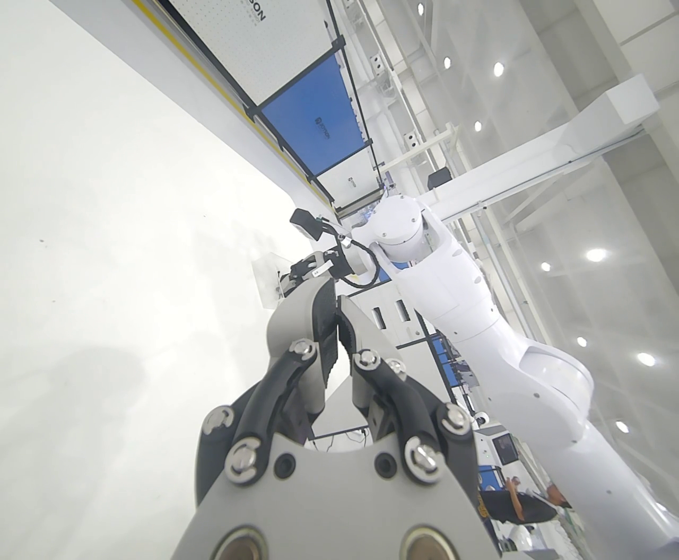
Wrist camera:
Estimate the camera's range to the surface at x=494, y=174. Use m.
approx. 2.64 m
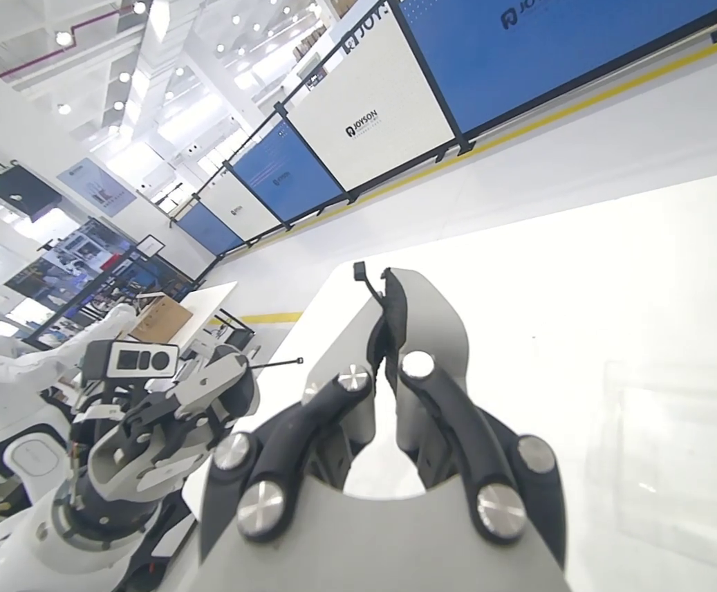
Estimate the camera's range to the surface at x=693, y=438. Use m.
approx. 0.20 m
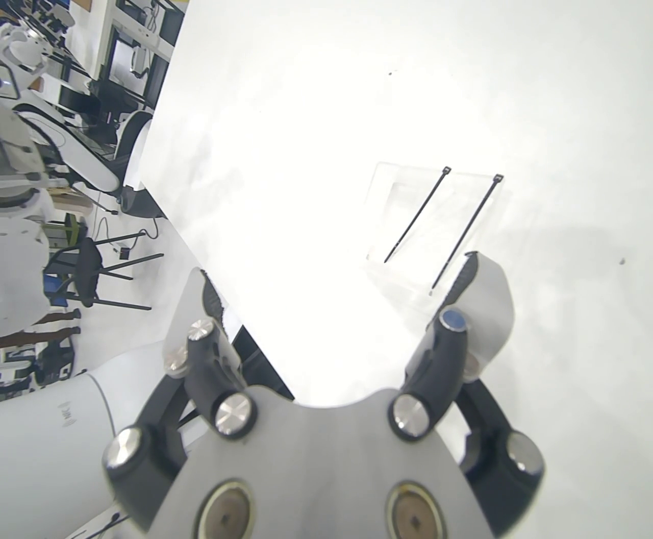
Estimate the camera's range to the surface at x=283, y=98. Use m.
approx. 0.31 m
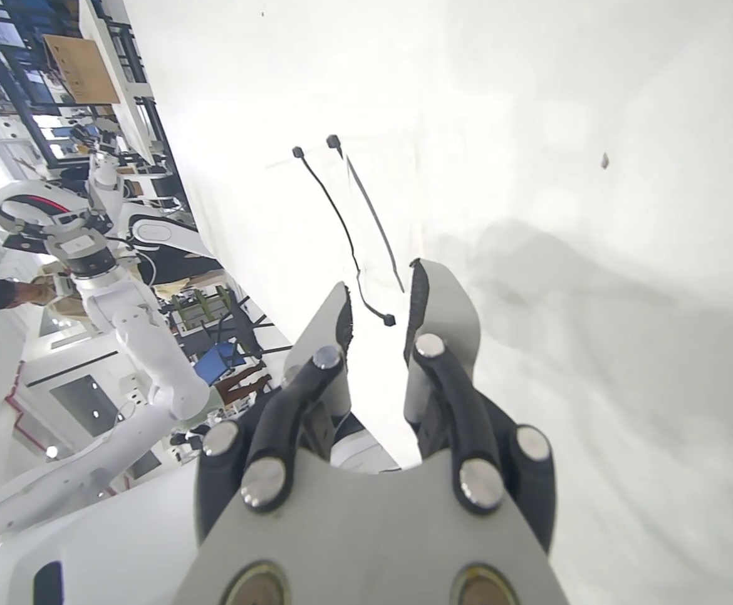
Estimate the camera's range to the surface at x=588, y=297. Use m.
approx. 0.10 m
